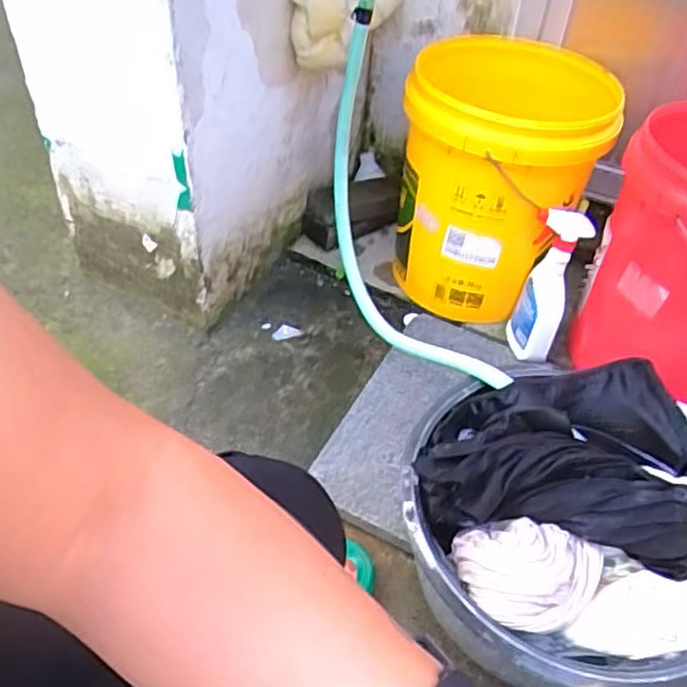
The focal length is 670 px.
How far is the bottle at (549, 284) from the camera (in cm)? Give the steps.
Edge pixels: (574, 210), (521, 360)
Real size ≈ 24.4 cm
Size in the image = √((574 − 521)² + (360 − 210)²) = 159 px
Depth = focal length × real size / size in the image = 670 × 24.4 / 159 = 102.8 cm
